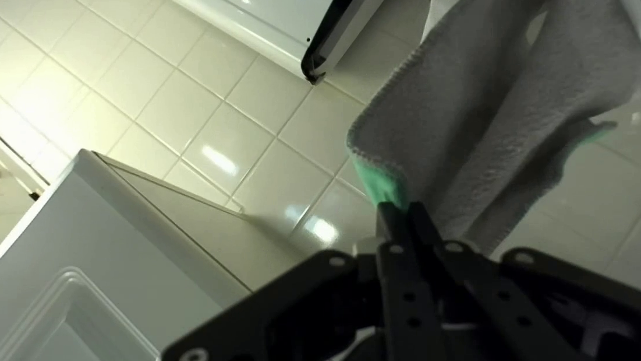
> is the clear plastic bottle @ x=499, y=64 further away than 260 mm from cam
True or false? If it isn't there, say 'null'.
null
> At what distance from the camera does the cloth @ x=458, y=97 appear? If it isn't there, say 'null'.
Depth: 176 mm.
